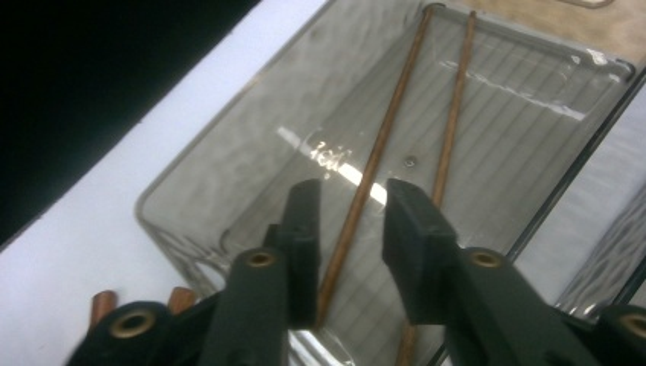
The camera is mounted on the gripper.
How do the surface at (116, 179) and the surface at (296, 346) compare, which is closer to the camera?
surface at (296, 346)
How do the surface at (482, 70) and the surface at (108, 211) compare, which is closer to the camera?
surface at (482, 70)
Checking: how far is the surface at (387, 107) from my camera right now (centimetres)? Number only.
24.1
